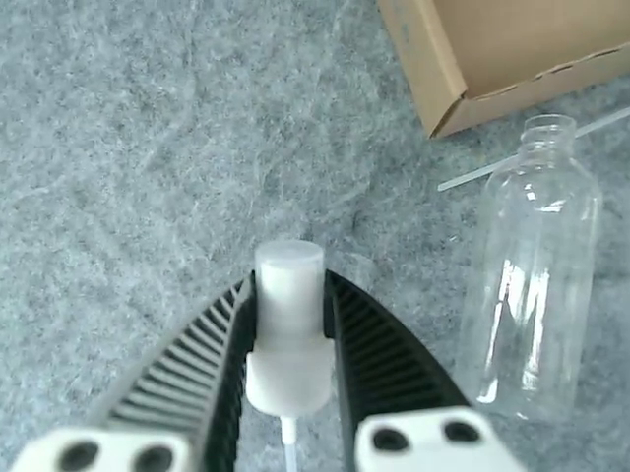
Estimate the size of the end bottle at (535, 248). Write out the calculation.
Real span ~ 12.7 cm
Edges: (509, 415), (557, 114)
Apparent span = sqrt((557 - 509)**2 + (415 - 114)**2) = 305 px
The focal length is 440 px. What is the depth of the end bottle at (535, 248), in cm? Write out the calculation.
Depth = focal length * real span / apparent span = 440 * 12.7 / 305 = 18.3 cm
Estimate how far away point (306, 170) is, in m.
0.197
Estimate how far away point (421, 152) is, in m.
0.194
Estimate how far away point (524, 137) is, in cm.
18.9
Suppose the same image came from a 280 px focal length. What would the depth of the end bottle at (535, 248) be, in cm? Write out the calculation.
Depth = focal length * real span / apparent span = 280 * 12.7 / 305 = 11.7 cm
